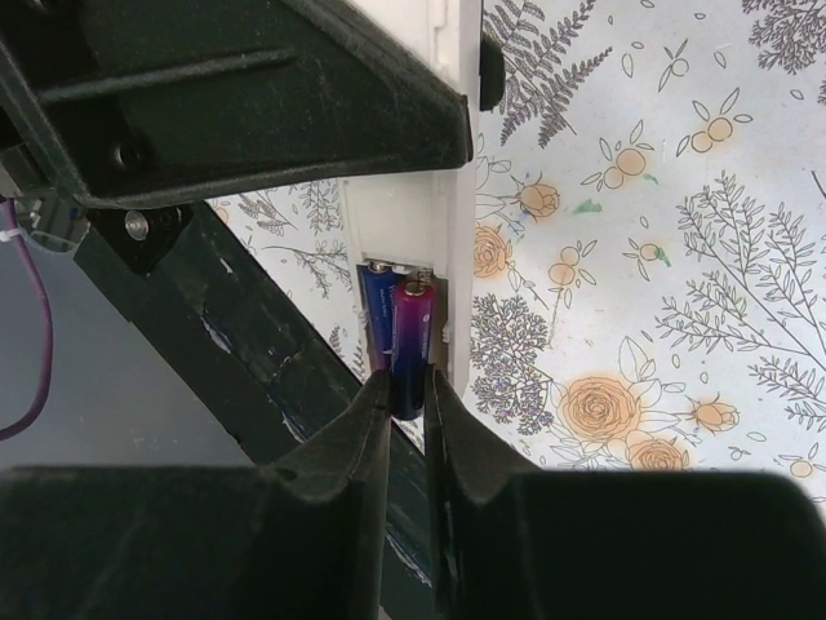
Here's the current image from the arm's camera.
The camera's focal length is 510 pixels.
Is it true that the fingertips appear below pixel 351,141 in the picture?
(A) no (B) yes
B

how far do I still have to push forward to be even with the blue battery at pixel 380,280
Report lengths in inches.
0.3 inches

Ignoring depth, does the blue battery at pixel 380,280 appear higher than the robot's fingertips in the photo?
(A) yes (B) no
A

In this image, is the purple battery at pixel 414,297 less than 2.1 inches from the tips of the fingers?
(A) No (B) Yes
B

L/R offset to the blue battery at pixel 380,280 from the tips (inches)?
0.3 inches left

